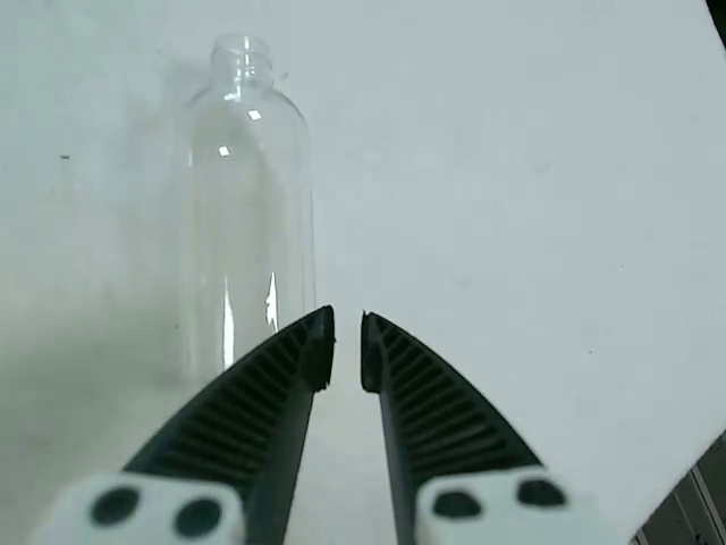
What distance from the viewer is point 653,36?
0.311m

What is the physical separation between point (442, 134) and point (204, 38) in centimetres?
10.8

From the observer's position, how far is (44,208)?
6.66 inches

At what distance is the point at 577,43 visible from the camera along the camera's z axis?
284 mm

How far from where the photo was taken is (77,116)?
0.582ft

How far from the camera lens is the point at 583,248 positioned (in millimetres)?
261

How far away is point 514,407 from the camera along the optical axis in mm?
229

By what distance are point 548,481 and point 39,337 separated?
0.519 ft

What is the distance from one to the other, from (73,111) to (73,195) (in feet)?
0.098

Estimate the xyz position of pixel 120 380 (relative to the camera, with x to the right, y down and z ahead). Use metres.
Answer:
(-0.084, 0.036, 0.170)

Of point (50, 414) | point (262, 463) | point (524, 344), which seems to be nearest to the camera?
point (262, 463)

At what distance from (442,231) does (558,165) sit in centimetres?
8.1

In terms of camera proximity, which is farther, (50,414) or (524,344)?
(524,344)

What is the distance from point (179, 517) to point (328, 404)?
0.128 meters

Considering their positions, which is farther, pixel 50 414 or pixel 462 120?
pixel 462 120

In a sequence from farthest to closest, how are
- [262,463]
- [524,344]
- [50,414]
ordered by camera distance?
1. [524,344]
2. [50,414]
3. [262,463]

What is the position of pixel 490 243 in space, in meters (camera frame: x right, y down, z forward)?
(0.054, -0.014, 0.238)

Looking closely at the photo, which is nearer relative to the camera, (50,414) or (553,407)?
(50,414)

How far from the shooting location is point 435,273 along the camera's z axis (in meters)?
0.224

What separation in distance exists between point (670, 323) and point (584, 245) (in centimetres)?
6.9

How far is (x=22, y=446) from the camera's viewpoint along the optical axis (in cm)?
15.7

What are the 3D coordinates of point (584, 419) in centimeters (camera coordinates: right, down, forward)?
(10.0, 7.0, 24.5)

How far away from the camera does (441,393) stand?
0.102 m
